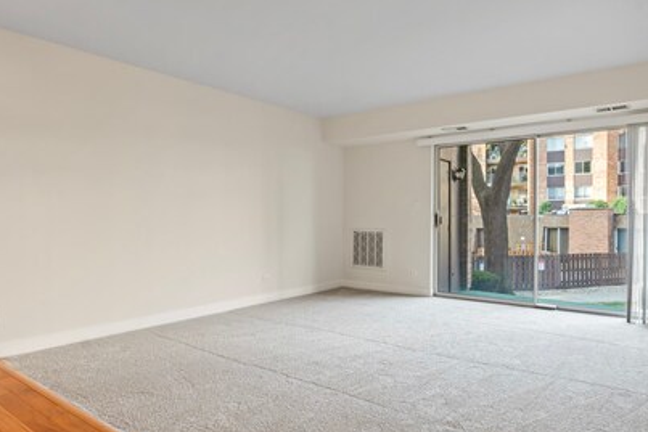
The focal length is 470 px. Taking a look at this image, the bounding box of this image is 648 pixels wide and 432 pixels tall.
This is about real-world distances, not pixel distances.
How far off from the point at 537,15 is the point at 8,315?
4.67m

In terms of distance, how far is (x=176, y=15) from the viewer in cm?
343

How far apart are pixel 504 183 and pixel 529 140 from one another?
3.02 feet

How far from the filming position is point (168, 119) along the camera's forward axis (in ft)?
16.0

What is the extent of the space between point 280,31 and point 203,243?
8.22ft

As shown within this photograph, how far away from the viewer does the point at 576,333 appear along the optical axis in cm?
450

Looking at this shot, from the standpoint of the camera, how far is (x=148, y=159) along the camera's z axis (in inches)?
185

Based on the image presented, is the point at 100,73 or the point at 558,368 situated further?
the point at 100,73

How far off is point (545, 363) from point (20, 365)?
393 centimetres

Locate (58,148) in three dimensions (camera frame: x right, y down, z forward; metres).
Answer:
(-2.32, -0.59, 4.02)

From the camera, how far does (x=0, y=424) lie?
2.43 metres

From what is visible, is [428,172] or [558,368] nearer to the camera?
[558,368]

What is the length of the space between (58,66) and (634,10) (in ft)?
14.8

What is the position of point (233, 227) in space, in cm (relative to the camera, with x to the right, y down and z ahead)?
(-109, 14, 559)

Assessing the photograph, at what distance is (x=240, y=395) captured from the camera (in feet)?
9.53

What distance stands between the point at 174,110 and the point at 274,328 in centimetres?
251

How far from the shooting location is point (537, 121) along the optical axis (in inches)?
216

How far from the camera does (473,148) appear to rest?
715cm

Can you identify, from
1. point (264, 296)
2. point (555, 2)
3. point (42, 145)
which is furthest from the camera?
point (264, 296)

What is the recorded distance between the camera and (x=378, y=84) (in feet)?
17.2

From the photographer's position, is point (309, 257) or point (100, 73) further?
point (309, 257)

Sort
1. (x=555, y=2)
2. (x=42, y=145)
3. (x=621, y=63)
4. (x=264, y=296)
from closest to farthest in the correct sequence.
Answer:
(x=555, y=2), (x=42, y=145), (x=621, y=63), (x=264, y=296)

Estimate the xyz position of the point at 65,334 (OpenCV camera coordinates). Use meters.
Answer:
(-2.28, 1.05, 4.02)
